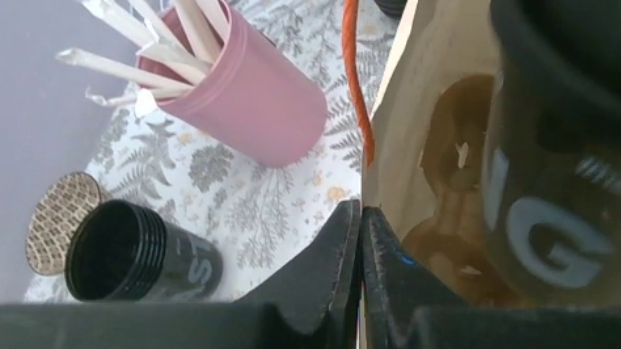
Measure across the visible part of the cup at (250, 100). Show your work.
True span ≈ 9.8 cm
Opposite edges: (224, 143), (280, 53)
Span in pixels = sqrt((280 - 224)^2 + (143 - 53)^2) = 106 px
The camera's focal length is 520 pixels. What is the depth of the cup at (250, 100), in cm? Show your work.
Depth = focal length * true span / span in pixels = 520 * 9.8 / 106 = 48.1 cm
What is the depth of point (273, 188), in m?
0.53
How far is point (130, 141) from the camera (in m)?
0.66
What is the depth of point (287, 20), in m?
0.61
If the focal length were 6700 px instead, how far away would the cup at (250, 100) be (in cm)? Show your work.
Depth = focal length * true span / span in pixels = 6700 * 9.8 / 106 = 619.4 cm
